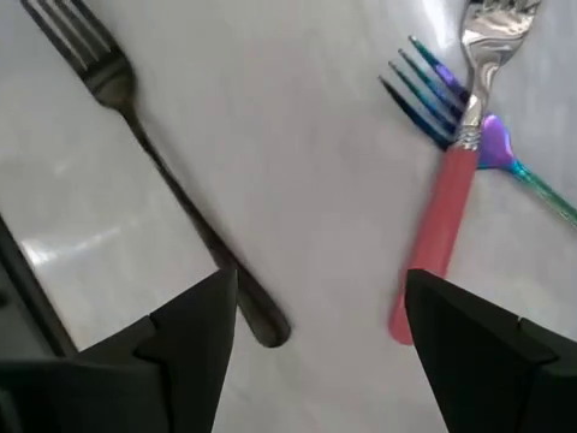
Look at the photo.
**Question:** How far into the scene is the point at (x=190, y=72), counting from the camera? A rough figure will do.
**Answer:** 18 centimeters

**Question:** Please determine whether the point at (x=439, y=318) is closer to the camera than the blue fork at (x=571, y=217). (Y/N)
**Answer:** Y

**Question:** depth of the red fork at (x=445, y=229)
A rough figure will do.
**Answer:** 18 centimeters

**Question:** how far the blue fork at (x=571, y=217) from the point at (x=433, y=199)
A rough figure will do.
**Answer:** 6 centimeters

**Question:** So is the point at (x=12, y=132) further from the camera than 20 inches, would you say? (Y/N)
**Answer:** N

